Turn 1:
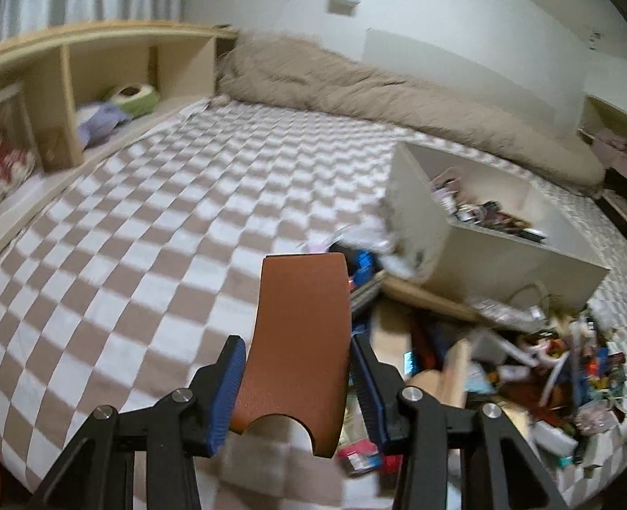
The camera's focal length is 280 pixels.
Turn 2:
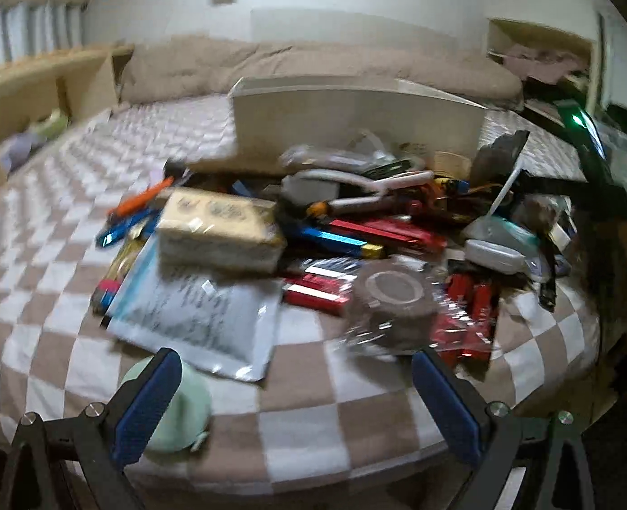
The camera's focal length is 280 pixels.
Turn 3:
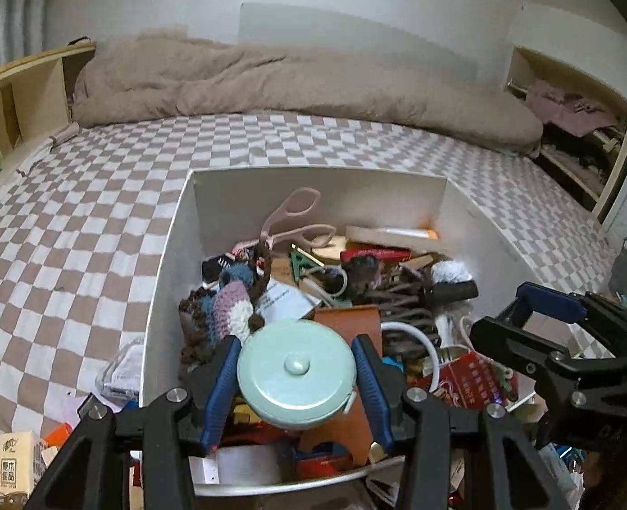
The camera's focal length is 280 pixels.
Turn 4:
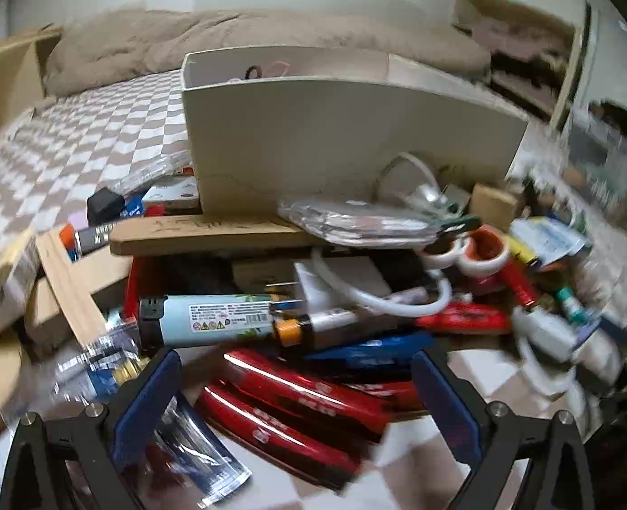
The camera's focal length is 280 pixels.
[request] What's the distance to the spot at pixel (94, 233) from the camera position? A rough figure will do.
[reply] 5 in
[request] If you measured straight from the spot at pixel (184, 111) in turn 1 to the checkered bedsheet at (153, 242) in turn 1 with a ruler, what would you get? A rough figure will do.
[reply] 24 in
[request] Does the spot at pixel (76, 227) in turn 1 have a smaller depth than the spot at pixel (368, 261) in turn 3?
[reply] nope
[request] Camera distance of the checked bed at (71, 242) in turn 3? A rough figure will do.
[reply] 11 in
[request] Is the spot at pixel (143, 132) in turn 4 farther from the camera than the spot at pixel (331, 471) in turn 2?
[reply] yep
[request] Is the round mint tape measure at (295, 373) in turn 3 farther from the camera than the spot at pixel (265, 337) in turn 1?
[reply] nope
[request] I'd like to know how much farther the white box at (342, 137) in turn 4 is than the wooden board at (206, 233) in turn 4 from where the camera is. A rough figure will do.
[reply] 1 in
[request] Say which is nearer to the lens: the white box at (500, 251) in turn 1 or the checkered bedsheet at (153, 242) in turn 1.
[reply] the white box
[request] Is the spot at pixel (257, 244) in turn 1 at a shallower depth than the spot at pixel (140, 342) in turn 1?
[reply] nope
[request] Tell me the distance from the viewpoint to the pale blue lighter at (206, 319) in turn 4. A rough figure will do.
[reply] 4 in
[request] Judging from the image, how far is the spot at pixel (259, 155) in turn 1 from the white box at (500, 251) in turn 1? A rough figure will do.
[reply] 18 in
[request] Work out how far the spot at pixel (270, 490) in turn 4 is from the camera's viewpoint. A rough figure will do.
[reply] 3 in
